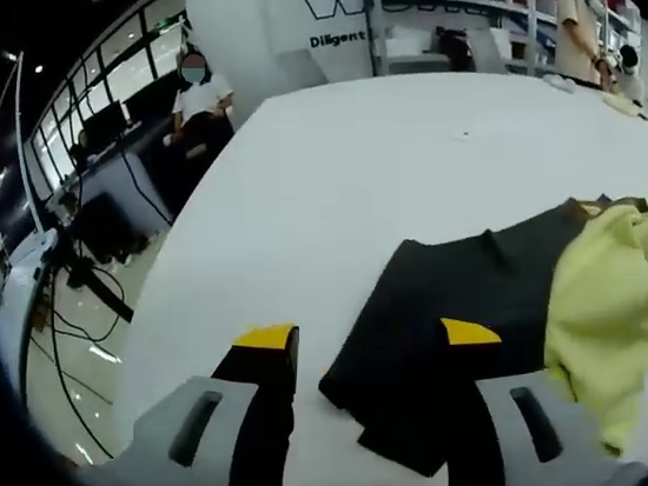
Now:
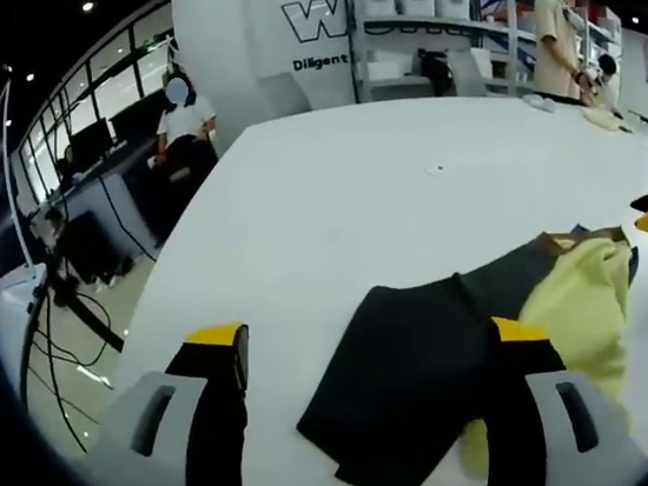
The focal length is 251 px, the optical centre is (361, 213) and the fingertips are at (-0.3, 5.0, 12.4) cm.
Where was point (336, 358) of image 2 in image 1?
[367, 309]
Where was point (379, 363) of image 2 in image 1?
[412, 317]
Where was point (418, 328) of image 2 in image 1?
[451, 283]
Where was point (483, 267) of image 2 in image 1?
[514, 226]
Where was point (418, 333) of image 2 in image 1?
[452, 288]
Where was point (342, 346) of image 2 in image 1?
[373, 297]
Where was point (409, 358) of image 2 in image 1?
[443, 313]
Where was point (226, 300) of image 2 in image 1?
[246, 262]
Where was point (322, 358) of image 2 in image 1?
[352, 308]
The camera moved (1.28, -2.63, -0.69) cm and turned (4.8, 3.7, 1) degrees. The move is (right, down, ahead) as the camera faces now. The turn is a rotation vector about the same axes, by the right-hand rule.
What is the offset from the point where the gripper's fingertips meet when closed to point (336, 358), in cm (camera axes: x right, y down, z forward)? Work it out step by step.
In image 1: (367, 309)
Lens distortion: too large to triangulate
Depth by eye ~ 17.3 cm
Right of the camera ~ -2.0 cm
Down from the camera ~ 11.4 cm
From the fingertips = (right, down, depth) - fingertips = (-2.0, 11.4, 17.3) - (-0.3, 5.0, 12.4) = (-1.7, 6.4, 4.9) cm
Is that point where the fingertips would close? no
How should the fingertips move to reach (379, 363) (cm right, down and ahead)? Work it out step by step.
In image 1: (412, 317)
Lens distortion: too large to triangulate
Depth by eye ~ 16.7 cm
Right of the camera ~ 1.4 cm
Down from the camera ~ 11.4 cm
From the fingertips = (right, down, depth) - fingertips = (1.4, 11.4, 16.7) - (-0.3, 5.0, 12.4) = (1.7, 6.4, 4.3) cm
Is that point where the fingertips would close? no
